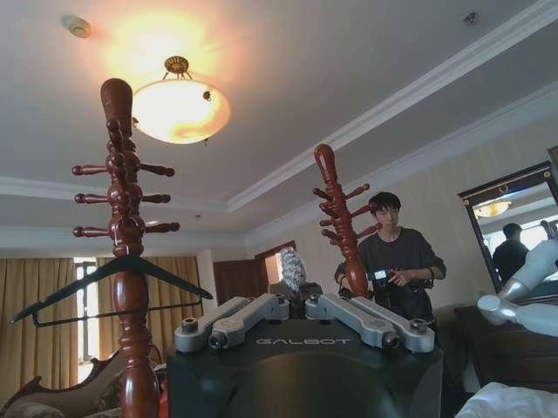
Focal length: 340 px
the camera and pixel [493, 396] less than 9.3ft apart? Yes.
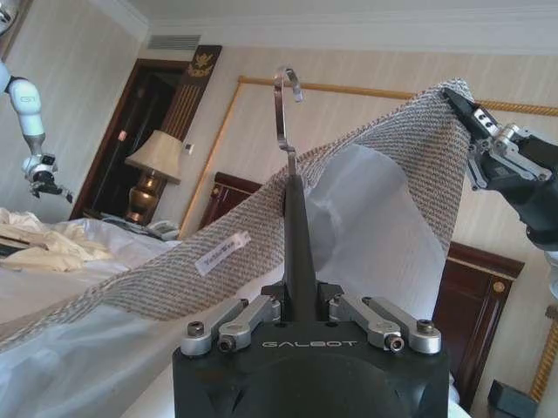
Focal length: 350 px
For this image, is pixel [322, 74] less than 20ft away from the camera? Yes.
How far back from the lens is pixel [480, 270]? 5.4ft.
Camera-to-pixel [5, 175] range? 9.8ft.
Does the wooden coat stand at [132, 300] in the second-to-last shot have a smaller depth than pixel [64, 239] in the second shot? Yes.
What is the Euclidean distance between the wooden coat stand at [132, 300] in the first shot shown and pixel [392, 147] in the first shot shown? 10.5ft.
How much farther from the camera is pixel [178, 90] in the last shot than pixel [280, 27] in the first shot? 3.8ft.
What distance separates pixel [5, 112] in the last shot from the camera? 9.4ft.
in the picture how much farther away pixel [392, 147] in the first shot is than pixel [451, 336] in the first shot 2.0ft.
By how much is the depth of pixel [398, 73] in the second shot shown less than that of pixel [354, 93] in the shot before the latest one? 1.8ft.
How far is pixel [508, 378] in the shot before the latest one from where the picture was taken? 8.4ft.
